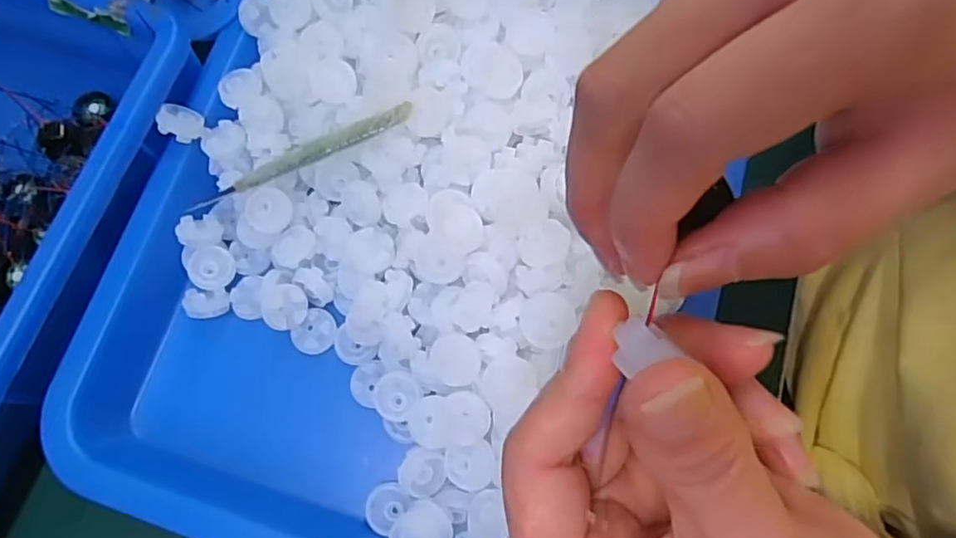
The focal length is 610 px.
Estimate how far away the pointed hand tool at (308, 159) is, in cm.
27.5
